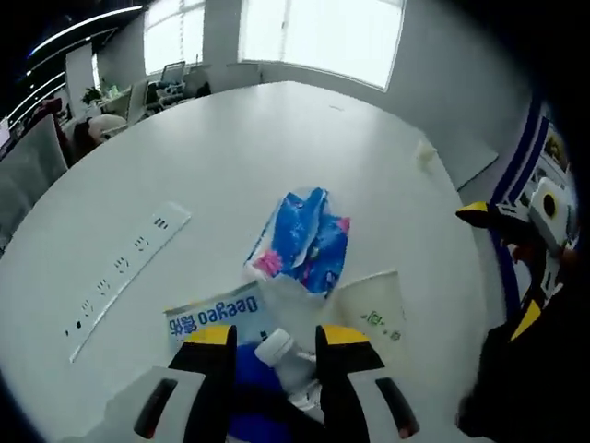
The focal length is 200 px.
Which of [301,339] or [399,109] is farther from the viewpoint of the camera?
[399,109]

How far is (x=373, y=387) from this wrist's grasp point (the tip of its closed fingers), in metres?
0.08

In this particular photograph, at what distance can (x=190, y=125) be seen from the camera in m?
0.46

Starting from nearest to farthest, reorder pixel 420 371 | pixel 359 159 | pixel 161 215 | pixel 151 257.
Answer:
1. pixel 420 371
2. pixel 151 257
3. pixel 161 215
4. pixel 359 159

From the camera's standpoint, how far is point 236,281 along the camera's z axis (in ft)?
0.69

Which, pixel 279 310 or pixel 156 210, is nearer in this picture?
pixel 279 310

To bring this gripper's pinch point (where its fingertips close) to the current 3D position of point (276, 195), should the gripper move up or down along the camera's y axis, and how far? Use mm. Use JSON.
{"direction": "up", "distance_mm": 106}

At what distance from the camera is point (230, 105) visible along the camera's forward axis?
56.1 centimetres

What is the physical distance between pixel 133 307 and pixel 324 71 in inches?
92.14

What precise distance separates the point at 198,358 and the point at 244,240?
0.19 meters

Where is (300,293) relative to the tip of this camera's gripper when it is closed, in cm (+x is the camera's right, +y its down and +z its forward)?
(1.6, 1.8, 7.8)

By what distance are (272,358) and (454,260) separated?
34.1 centimetres

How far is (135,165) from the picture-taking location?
339mm

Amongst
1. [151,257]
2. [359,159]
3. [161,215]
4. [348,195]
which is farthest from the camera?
[359,159]

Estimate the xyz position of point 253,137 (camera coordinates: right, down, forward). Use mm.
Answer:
(-83, -218, 412)

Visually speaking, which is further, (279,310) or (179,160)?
(179,160)

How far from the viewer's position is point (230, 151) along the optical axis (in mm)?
368

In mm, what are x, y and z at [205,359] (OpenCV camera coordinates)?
(-36, 55, 64)

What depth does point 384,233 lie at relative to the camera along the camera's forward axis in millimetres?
275

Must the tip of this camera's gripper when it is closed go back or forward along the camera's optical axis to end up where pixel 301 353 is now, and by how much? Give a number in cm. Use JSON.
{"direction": "forward", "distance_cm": 4.0}

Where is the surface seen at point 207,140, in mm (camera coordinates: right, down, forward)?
(-191, -212, 396)

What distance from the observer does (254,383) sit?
0.13 metres

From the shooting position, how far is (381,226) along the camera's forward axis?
28.3 centimetres

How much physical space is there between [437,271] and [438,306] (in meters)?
0.06

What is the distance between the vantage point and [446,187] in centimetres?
40.2

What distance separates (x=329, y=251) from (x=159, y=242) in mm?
228

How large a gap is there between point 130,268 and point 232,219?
0.559 feet
